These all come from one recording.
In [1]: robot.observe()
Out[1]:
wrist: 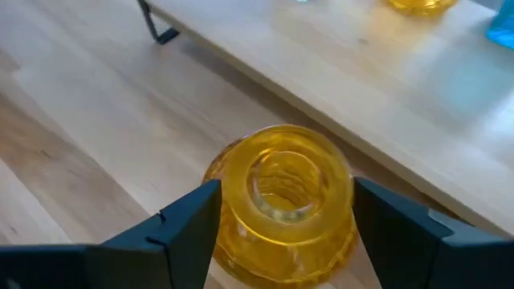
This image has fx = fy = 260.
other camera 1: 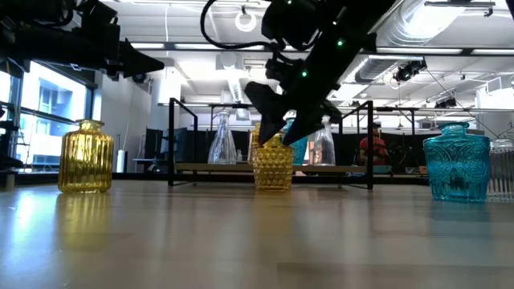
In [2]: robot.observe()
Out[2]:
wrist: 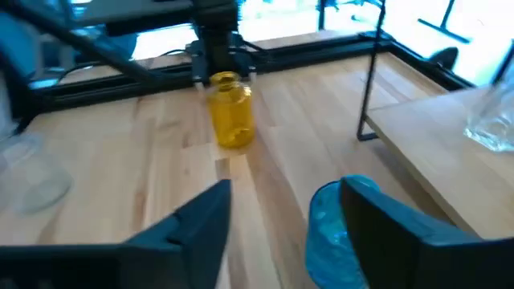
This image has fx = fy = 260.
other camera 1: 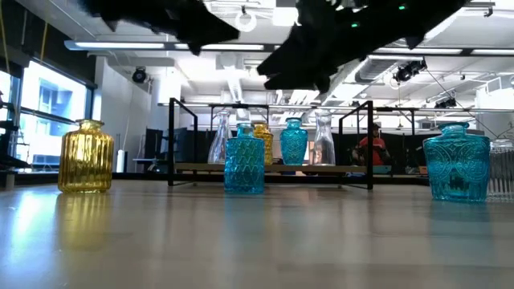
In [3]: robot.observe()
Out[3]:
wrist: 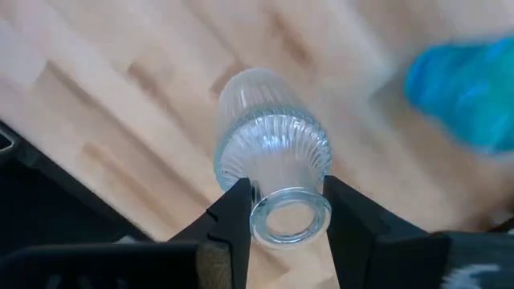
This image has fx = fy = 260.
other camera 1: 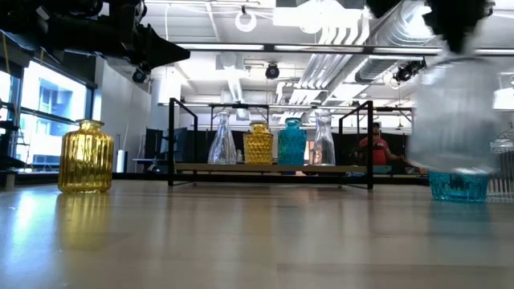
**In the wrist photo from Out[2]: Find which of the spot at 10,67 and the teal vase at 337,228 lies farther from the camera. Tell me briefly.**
The spot at 10,67 is the farther one.

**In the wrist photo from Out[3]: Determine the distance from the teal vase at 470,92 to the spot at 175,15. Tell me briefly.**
Somewhere around 21.7 cm.

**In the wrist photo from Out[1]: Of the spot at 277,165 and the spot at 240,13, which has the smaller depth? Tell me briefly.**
The spot at 277,165 is closest.

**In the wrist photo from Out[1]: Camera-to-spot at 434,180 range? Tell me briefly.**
I'd estimate 15.4 cm.

